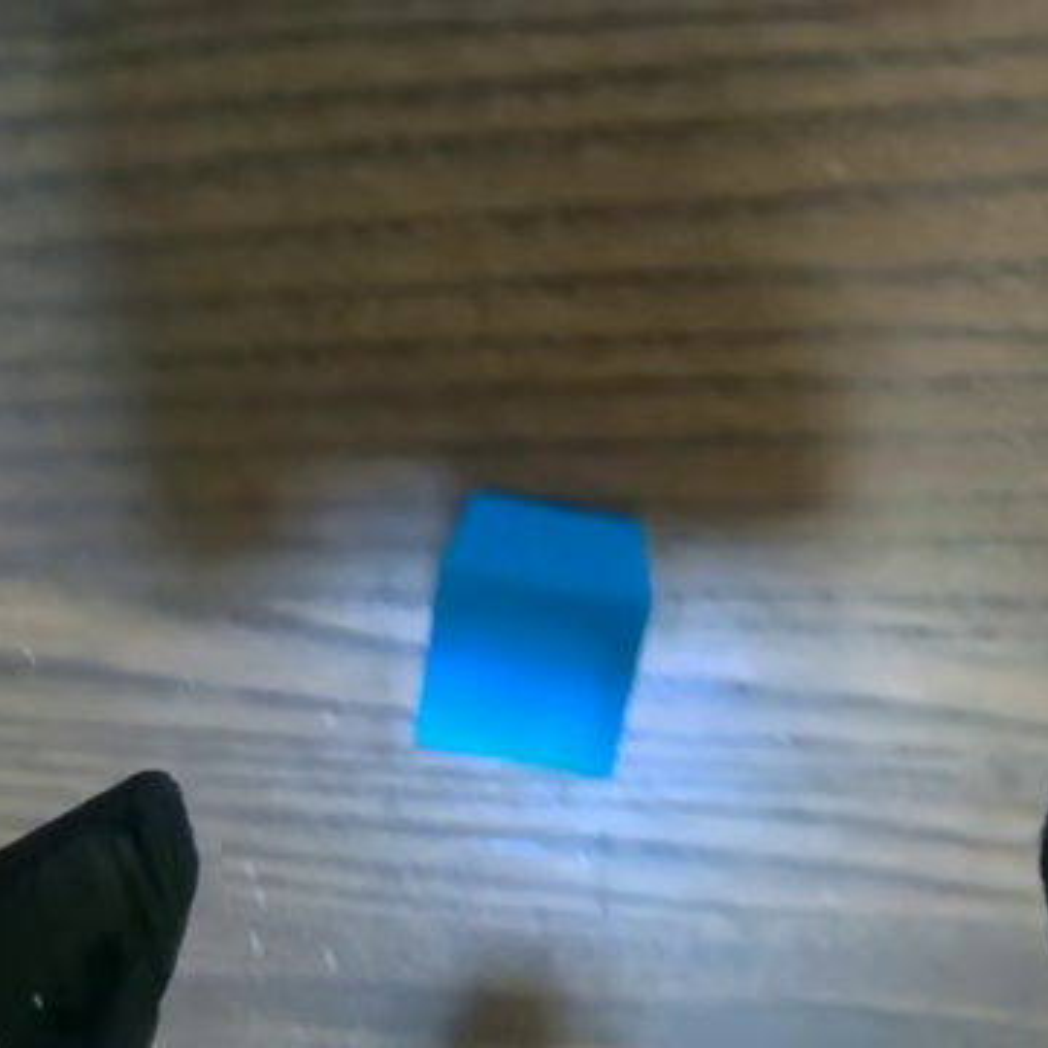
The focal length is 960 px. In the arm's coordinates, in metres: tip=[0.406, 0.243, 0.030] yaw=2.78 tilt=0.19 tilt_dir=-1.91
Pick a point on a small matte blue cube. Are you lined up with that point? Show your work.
Small matte blue cube: pixel (545, 577)
Spot straight below the gripper: (595, 724)
Error right in the picture ~ -0.007 m
Error up in the picture ~ 0.020 m
Picture right, in the arm's axes = (cos(yaw), sin(yaw)) = (cos(2.78), sin(2.78)) = (-0.935, 0.354)
Picture up, in the arm's axes = (-sin(yaw), cos(yaw)) = (-0.354, -0.935)
Move = error right * picture right + error up * picture up = -0.007 * (-0.935, 0.354) + 0.020 * (-0.354, -0.935) = (-0.001, -0.021) m
Goal = tip + move = (0.406, 0.243) + (-0.001, -0.021) = (0.405, 0.222) m
Length of the move = sqrt((-0.001)**2 + (-0.021)**2) = 0.021 m
Lined up (within 0.02 m)? 0.021 >= 0.02, so no
